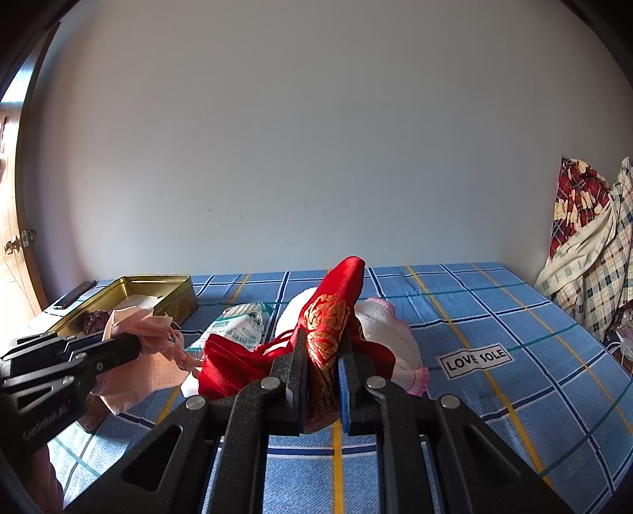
**Question:** Can you measure point (428, 187) to point (399, 393) in centimeters?
**Answer:** 44.7 cm

**Question:** What distance separates point (428, 187) from the camera in centimeters?
**Answer:** 42.1 cm

**Question:** Which object, point (139, 377) or point (442, 367), has more distance to the camera?
**Answer:** point (442, 367)

**Question:** So how far away from us is point (459, 349) in this picture in centimeters?
**Answer:** 24.2 cm

**Question:** please estimate depth for point (273, 93)
Measure in centimeters.
**Answer:** 35.7 cm

**Question:** distance from camera to point (368, 79) in centimeters?
**Answer:** 34.2 cm

